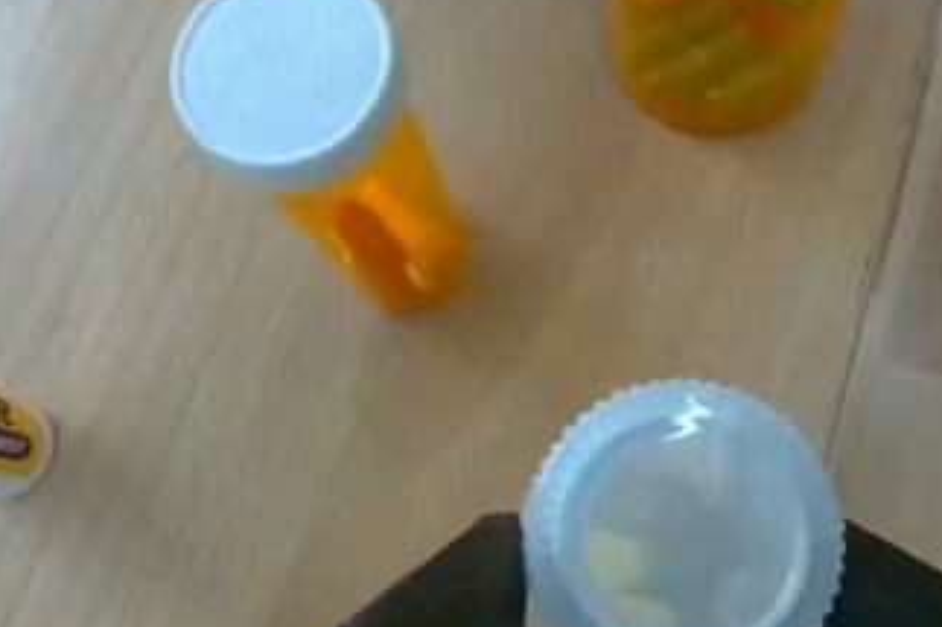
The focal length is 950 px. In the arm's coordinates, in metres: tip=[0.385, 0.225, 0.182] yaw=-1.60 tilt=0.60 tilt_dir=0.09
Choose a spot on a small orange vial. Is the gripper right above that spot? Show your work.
Small orange vial: pixel (287, 86)
Where the gripper would land: (682, 563)
Gap right in the picture ≈ -0.044 m
Gap up in the picture ≈ 0.054 m
Picture right, in the arm's axes = (cos(yaw), sin(yaw)) = (cos(-1.60), sin(-1.60)) = (-0.029, -1.000)
Picture up, in the arm's axes = (-sin(yaw), cos(yaw)) = (1.000, -0.029)
Move = gap right * picture right + gap up * picture up = -0.044 * (-0.029, -1.000) + 0.054 * (1.000, -0.029) = (0.055, 0.042) m
Target = tip + move = (0.385, 0.225) + (0.055, 0.042) = (0.440, 0.267) m
Length of the move = sqrt(0.055^2 + 0.042^2) = 0.069 m
Lined up (within 0.02 m)? 0.069 >= 0.02, so no
